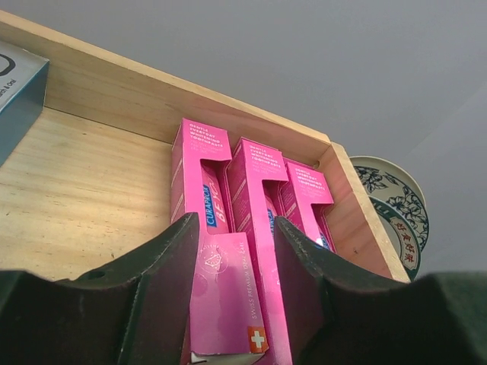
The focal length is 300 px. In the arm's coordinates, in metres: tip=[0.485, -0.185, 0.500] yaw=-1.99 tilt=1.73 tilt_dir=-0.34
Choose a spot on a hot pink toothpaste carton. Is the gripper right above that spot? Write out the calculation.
Hot pink toothpaste carton: pixel (305, 195)
Spot straight below the gripper: (223, 237)
Offset right in the picture ≈ 0.062 m
Offset up in the picture ≈ 0.060 m
Picture right, in the arm's axes = (cos(yaw), sin(yaw)) = (cos(-1.99), sin(-1.99)) = (-0.407, -0.913)
Picture up, in the arm's axes = (-sin(yaw), cos(yaw)) = (0.913, -0.407)
Move = offset right × picture right + offset up × picture up = 0.062 × (-0.407, -0.913) + 0.060 × (0.913, -0.407) = (0.030, -0.081) m
New position = tip + move = (0.485, -0.185) + (0.030, -0.081) = (0.515, -0.266) m
Length of the move = √(0.030² + (-0.081)²) = 0.086 m
Lined up (within 0.02 m)? 0.086 ≥ 0.02, so no
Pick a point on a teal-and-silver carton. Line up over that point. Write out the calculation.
Teal-and-silver carton: pixel (23, 68)
Spot straight below the gripper: (223, 237)
Offset right in the picture ≈ -0.132 m
Offset up in the picture ≈ 0.066 m
Picture right, in the arm's axes = (cos(yaw), sin(yaw)) = (cos(-1.99), sin(-1.99)) = (-0.407, -0.913)
Picture up, in the arm's axes = (-sin(yaw), cos(yaw)) = (0.913, -0.407)
Move = offset right × picture right + offset up × picture up = -0.132 × (-0.407, -0.913) + 0.066 × (0.913, -0.407) = (0.114, 0.094) m
New position = tip + move = (0.485, -0.185) + (0.114, 0.094) = (0.599, -0.091) m
Length of the move = √(0.114² + 0.094²) = 0.148 m
Lined up before moving (within 0.02 m)? 0.148 ≥ 0.02, so no
